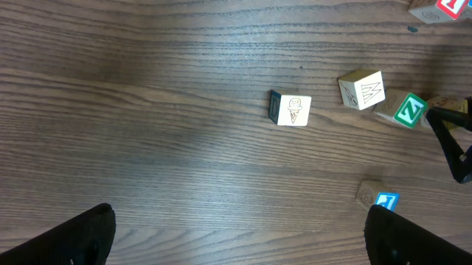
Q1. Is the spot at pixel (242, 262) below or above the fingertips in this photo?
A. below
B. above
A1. A.

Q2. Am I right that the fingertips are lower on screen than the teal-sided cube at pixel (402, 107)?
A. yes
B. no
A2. A.

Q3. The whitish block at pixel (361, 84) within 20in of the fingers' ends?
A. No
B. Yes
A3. B.

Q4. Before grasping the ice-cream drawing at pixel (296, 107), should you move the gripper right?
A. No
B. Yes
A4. B.

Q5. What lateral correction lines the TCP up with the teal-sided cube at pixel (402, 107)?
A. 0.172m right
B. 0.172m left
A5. A.

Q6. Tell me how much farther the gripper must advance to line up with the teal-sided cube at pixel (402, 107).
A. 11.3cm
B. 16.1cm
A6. B.

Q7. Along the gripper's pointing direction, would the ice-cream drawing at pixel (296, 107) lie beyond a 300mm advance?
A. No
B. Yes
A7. A.

